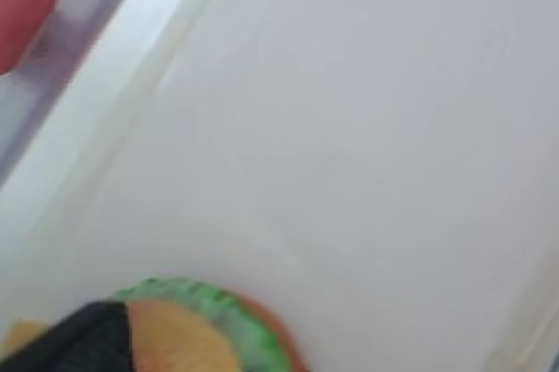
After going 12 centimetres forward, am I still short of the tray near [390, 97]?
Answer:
yes
